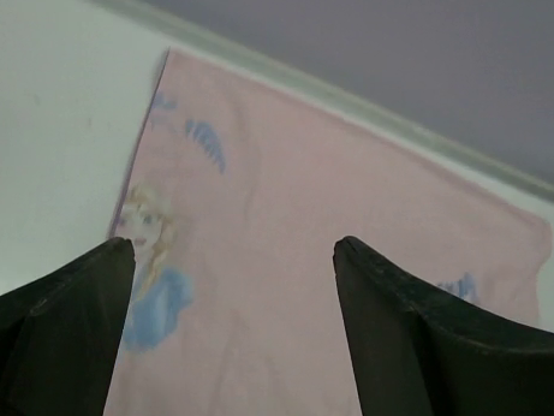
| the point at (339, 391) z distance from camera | 0.478 m. |
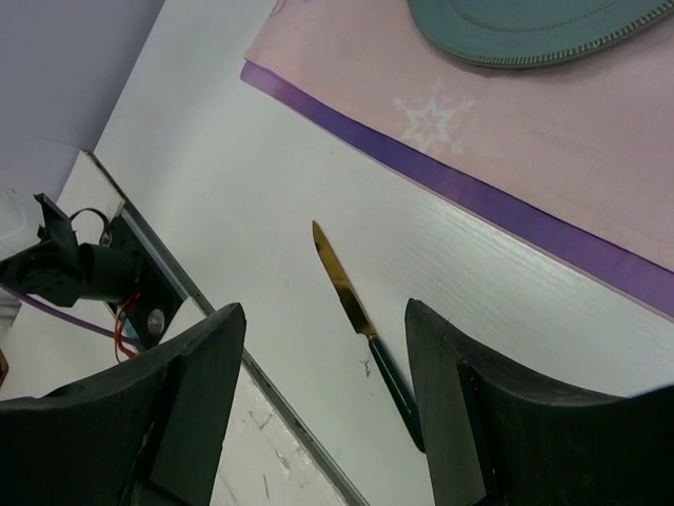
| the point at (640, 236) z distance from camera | 0.221 m. |
